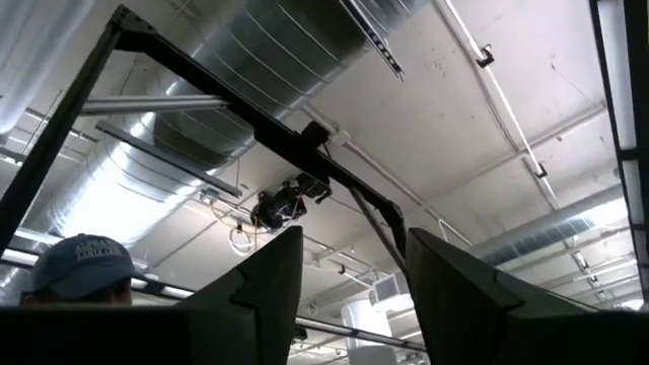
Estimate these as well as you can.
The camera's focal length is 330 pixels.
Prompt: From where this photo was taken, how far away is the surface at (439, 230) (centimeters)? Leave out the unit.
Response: 366.7

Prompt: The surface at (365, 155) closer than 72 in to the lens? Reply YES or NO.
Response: NO

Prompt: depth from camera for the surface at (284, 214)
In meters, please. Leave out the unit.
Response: 3.012

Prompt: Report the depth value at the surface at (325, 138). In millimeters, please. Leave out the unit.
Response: 830

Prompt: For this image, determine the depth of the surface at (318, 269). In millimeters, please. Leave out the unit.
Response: 4104

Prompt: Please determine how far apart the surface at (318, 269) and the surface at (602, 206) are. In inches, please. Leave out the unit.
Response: 119.4

